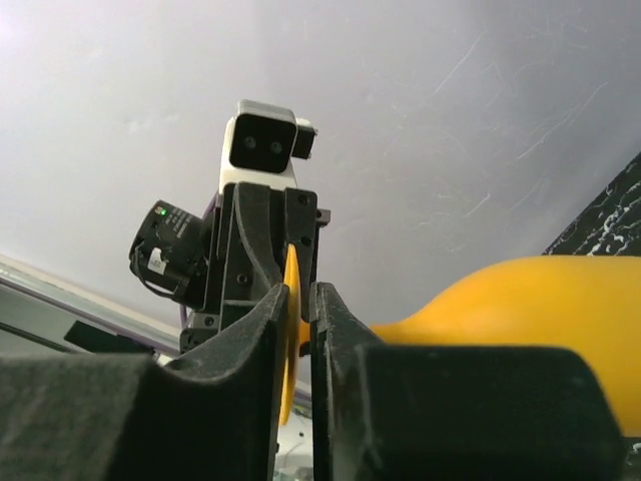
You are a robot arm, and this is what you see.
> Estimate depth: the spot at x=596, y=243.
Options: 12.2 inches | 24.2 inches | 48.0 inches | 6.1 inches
24.2 inches
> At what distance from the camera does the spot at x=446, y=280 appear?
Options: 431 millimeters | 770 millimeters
770 millimeters
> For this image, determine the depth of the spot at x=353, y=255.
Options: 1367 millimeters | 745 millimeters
745 millimeters
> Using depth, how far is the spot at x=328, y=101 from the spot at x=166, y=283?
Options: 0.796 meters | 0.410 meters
0.410 meters
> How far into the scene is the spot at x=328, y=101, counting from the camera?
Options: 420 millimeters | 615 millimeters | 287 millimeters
615 millimeters
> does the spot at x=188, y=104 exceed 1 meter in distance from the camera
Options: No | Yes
No
